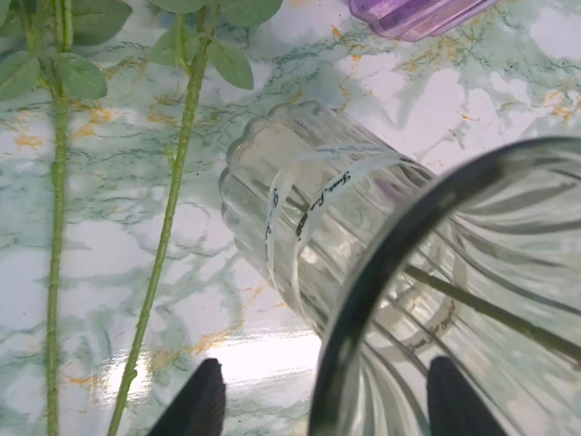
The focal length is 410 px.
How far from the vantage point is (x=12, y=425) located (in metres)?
0.286

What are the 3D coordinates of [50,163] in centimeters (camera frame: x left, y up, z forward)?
(14.0, 3.3, 25.1)

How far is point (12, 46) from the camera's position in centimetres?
23.1

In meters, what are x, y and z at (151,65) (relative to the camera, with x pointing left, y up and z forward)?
(0.085, 0.090, 0.250)

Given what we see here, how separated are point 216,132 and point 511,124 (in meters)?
0.237

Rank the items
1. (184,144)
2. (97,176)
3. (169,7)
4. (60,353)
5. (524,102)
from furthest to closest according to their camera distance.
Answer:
(524,102)
(60,353)
(97,176)
(184,144)
(169,7)

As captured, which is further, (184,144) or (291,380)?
(291,380)

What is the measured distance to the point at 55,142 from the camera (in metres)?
0.247

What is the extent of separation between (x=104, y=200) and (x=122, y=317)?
72mm

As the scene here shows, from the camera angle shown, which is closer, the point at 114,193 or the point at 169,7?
the point at 169,7

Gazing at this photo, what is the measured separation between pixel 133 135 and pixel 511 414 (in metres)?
0.231

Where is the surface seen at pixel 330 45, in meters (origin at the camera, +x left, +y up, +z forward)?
(-0.028, 0.113, 0.272)

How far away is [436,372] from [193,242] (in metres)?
0.210

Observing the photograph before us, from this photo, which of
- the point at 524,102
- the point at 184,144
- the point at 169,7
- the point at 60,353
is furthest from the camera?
the point at 524,102

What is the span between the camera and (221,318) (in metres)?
0.302

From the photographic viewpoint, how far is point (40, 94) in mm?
240

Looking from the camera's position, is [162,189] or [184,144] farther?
[162,189]

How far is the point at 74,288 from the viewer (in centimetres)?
27.3

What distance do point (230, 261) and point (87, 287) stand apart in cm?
8.8

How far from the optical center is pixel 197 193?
277mm

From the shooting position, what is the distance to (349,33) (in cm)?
27.3

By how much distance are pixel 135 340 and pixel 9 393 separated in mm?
75

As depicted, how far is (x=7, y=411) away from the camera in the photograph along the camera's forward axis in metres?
0.283
